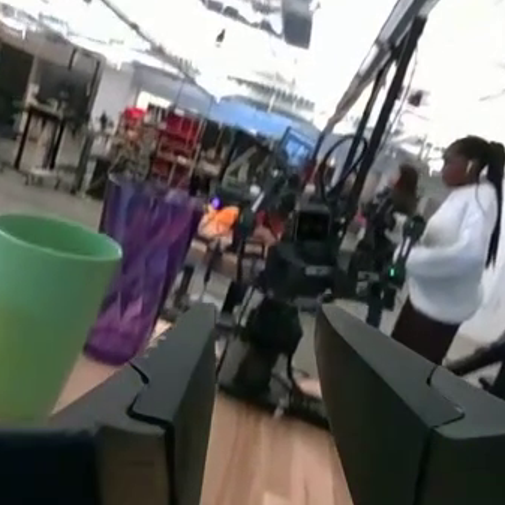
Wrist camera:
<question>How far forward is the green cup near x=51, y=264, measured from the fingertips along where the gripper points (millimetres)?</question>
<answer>166mm</answer>
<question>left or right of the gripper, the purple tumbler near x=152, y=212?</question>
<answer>left</answer>
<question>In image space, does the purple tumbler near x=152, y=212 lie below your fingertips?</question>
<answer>no</answer>
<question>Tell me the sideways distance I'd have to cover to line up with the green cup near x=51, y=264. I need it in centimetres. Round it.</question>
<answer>12cm left</answer>
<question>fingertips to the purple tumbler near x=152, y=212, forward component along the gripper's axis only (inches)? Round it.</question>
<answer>12in</answer>
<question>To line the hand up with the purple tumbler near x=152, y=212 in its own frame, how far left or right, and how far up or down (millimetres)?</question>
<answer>78mm left and 61mm down</answer>
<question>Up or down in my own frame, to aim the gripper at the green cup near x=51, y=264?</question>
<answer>down</answer>
